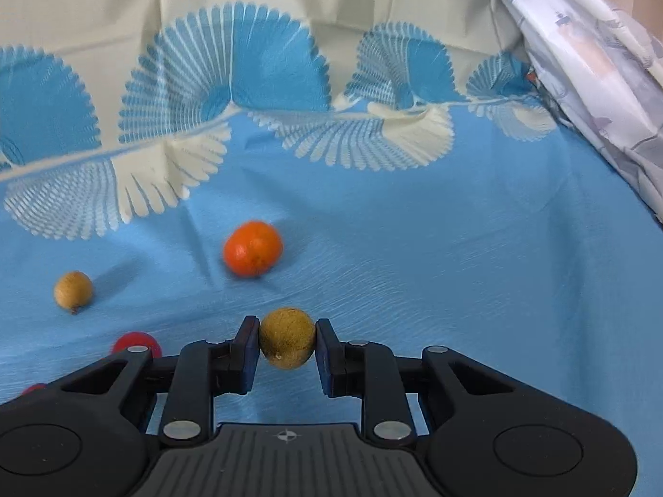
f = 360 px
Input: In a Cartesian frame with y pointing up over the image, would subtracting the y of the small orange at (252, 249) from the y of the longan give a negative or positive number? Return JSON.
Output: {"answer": "negative"}
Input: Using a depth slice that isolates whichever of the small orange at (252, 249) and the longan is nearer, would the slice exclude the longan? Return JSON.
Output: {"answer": "no"}
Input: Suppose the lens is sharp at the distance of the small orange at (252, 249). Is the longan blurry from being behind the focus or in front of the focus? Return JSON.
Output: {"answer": "in front of the focus"}
